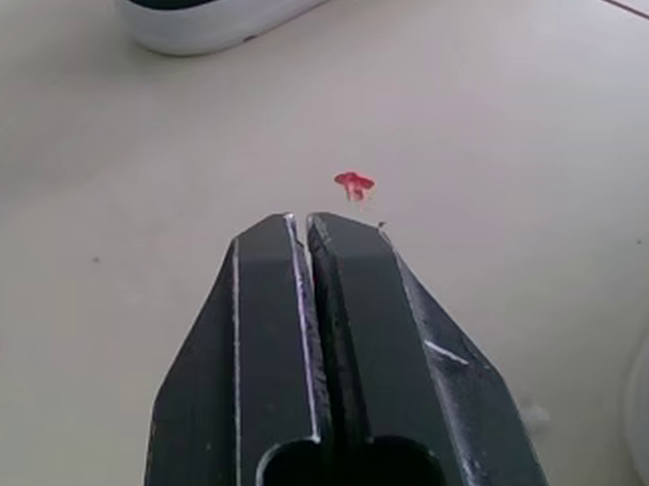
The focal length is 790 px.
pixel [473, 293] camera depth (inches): 8.4
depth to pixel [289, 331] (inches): 2.8
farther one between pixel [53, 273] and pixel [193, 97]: pixel [193, 97]
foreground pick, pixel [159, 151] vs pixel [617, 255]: pixel [617, 255]
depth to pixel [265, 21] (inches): 12.2
